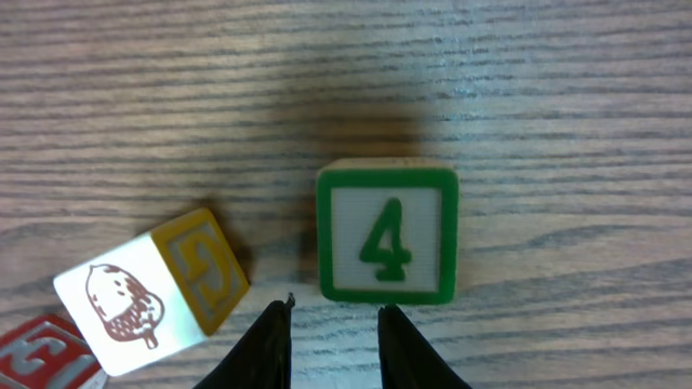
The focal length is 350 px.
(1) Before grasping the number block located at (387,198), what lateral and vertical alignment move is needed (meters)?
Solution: right by 0.009 m, then up by 0.040 m
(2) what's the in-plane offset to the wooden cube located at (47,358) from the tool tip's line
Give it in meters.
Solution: left by 0.092 m, then down by 0.021 m
